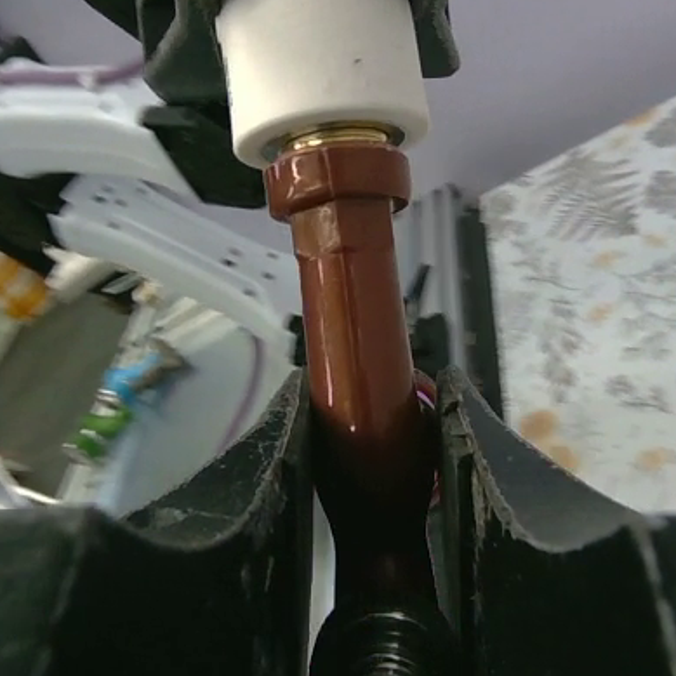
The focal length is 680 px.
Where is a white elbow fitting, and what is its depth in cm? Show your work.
Pixel: (313, 23)
Endpoints: (216, 26), (410, 17)
Apparent size = √((410 − 216)² + (26 − 17)²) = 194 px
Actual size ≈ 3.5 cm
Depth = focal length × actual size / apparent size = 680 × 3.5 / 194 = 12.3 cm
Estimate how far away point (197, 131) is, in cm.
31.7
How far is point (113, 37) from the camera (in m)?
0.674
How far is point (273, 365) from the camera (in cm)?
76.3
